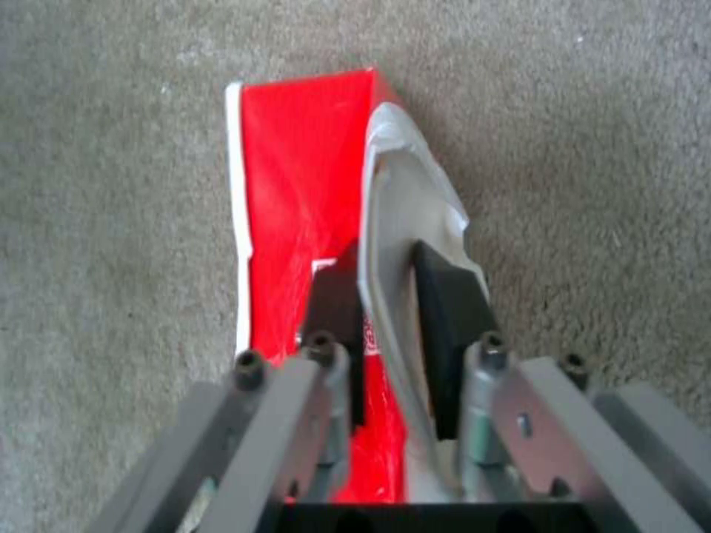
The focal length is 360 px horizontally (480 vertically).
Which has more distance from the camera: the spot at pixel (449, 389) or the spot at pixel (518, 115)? The spot at pixel (518, 115)
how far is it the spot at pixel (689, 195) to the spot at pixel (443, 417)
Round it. ~7 in
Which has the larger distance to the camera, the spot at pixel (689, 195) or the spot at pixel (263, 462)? The spot at pixel (689, 195)
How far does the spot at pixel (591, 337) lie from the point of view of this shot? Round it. ~7 in
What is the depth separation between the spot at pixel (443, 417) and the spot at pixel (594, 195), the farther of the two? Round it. ~3 in
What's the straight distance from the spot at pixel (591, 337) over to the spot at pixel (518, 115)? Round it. ~4 in
